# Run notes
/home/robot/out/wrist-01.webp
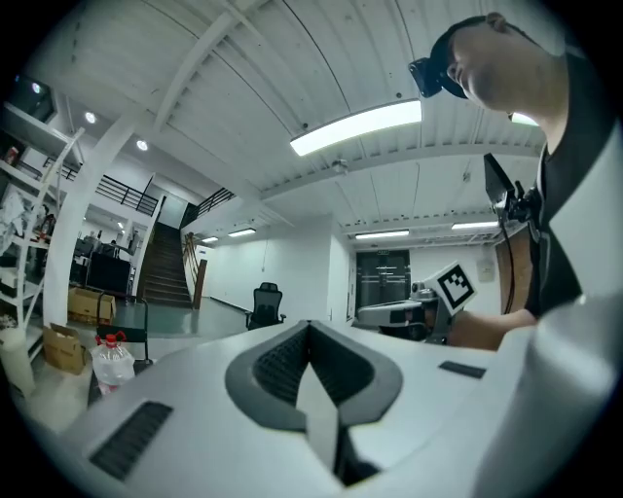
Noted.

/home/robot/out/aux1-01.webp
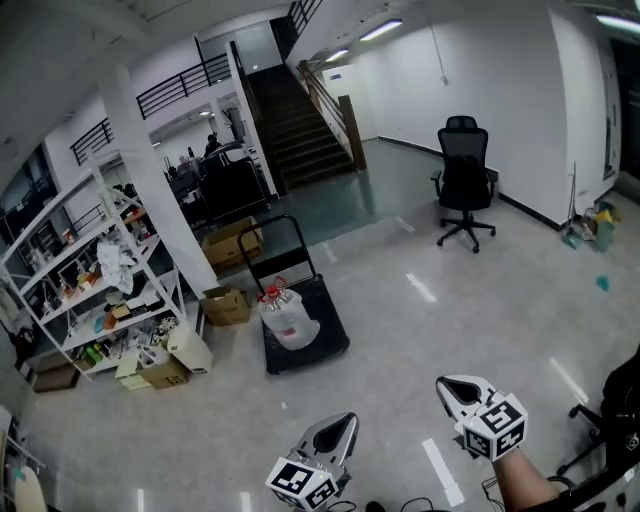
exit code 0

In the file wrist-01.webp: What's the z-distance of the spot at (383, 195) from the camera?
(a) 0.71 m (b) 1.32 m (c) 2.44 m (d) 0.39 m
c
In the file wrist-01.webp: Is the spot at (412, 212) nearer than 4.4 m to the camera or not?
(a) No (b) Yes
b
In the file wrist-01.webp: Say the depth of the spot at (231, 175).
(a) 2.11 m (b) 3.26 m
a
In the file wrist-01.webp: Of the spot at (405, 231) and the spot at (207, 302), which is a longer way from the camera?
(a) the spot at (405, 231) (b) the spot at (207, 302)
b
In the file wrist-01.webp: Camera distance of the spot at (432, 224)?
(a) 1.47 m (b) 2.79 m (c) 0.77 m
b
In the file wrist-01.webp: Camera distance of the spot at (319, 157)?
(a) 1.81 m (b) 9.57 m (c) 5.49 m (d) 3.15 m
a
